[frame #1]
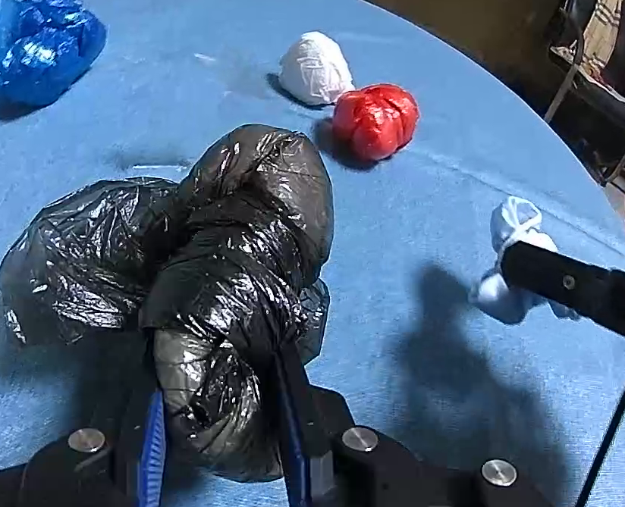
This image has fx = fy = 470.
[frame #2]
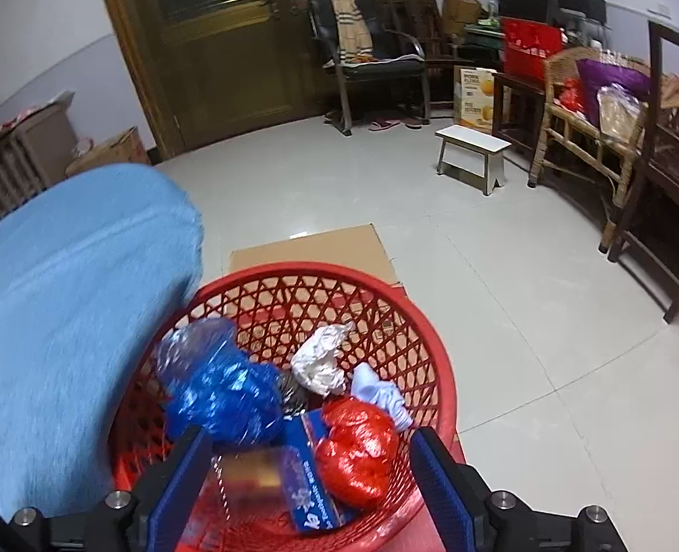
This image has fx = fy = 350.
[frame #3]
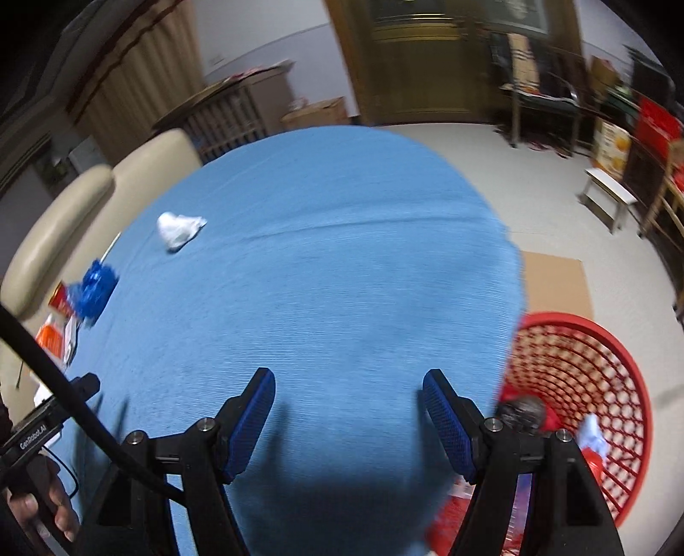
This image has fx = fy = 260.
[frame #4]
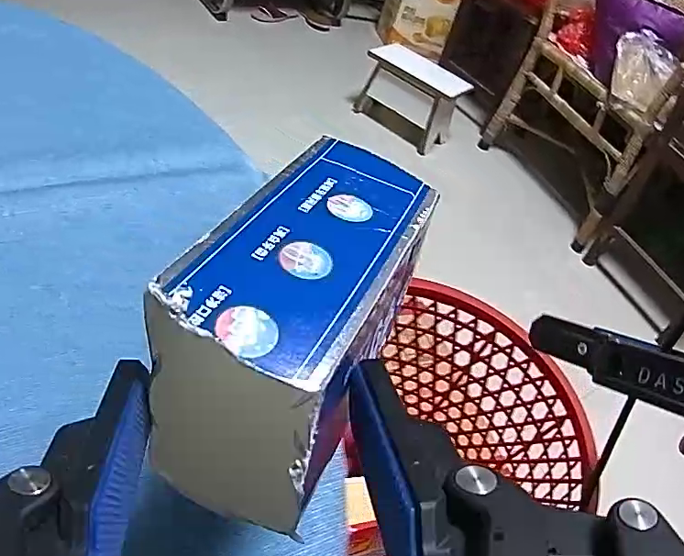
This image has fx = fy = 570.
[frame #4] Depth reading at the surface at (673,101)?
Estimated at 128.7 cm.
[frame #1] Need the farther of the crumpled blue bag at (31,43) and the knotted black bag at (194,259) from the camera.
I'd go with the crumpled blue bag.
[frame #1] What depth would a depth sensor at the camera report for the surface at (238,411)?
9.9 cm from the camera.
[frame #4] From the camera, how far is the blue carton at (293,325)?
I'd say 10.3 cm.
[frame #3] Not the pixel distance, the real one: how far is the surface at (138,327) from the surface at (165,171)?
It's about 72.3 cm.
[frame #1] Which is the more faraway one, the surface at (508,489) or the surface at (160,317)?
My answer is the surface at (160,317).
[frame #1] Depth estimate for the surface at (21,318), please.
Looks like 11.9 cm.
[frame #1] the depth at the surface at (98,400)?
That's 15.9 cm.
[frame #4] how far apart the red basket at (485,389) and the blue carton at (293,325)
Roughly 33.6 cm in a straight line.
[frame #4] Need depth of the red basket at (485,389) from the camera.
Its depth is about 40.9 cm.
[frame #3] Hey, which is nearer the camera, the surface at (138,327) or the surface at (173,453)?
Closer: the surface at (173,453)
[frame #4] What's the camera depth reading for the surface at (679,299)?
Estimated at 136.9 cm.
